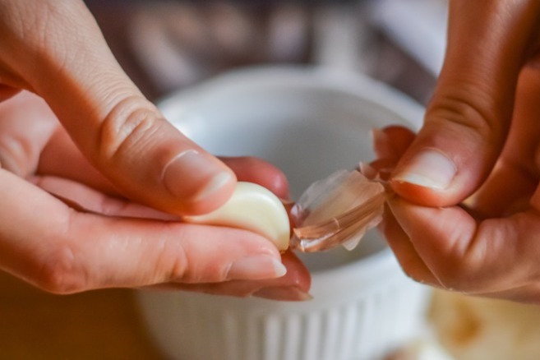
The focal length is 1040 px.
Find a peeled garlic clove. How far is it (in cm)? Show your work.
Pixel: (251, 214)
Endpoints: (184, 217), (288, 221)
Apparent span = √((288 − 184)² + (221 − 217)²) = 104 px
Real span ≈ 2.6 cm
Distance from the camera = focal length × real span / apparent span = 1040 × 2.6 / 104 = 26.0 cm
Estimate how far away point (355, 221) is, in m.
0.270
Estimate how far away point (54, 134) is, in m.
0.315
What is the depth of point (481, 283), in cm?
24.9
